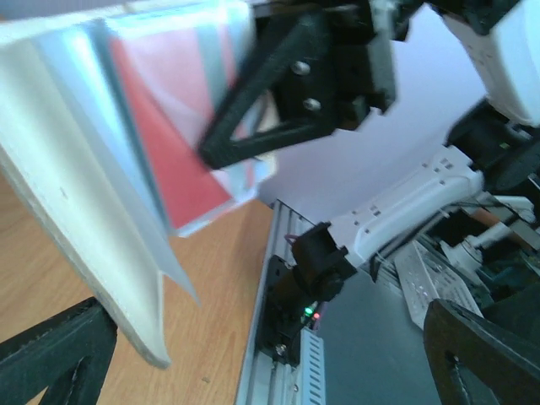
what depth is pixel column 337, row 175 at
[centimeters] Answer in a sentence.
From the lens, pixel column 337, row 175 is about 74 cm away.

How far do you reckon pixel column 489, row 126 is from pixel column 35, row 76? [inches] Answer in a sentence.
The Euclidean distance from pixel column 489, row 126 to pixel column 35, row 76 measures 18 in.

